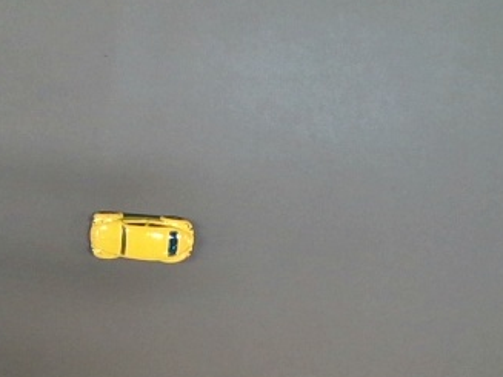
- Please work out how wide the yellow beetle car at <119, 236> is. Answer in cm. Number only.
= 4.5
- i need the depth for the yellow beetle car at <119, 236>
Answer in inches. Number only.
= 23.2
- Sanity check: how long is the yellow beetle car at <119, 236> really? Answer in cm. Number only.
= 10.3
